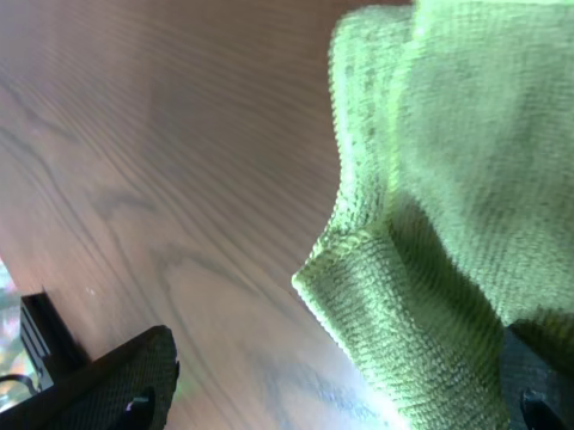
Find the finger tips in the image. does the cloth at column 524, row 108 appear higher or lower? higher
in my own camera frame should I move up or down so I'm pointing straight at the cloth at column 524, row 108 up
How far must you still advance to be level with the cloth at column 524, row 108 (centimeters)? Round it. 2 centimetres
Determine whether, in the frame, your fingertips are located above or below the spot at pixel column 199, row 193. below
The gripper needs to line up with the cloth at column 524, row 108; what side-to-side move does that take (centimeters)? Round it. right: 5 centimetres
